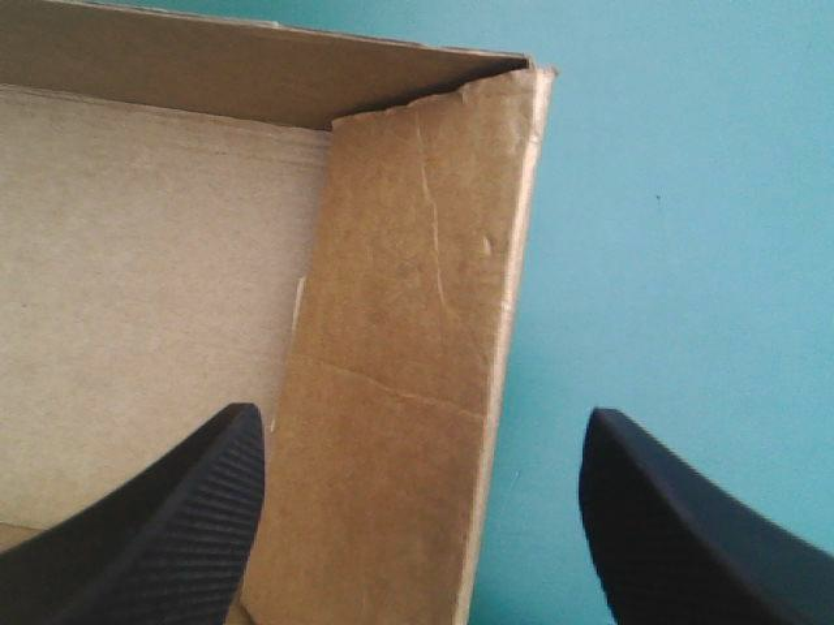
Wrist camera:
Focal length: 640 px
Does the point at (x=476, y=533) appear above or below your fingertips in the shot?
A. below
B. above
A. below
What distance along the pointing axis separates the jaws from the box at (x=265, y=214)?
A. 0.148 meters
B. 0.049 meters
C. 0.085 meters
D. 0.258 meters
A. 0.148 meters
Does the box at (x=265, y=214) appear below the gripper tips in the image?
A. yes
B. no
B. no
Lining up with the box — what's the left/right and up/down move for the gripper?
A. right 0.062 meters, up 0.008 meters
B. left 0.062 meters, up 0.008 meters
B. left 0.062 meters, up 0.008 meters
